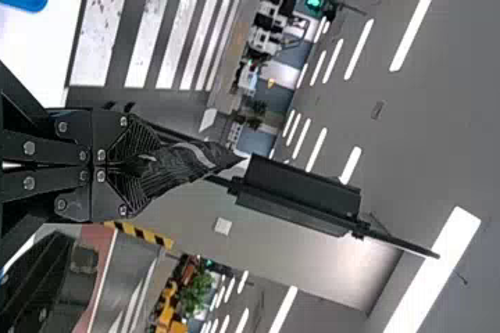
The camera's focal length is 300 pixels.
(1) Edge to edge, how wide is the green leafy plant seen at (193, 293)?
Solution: approx. 71 centimeters
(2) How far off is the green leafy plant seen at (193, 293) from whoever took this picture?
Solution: approx. 940 centimeters
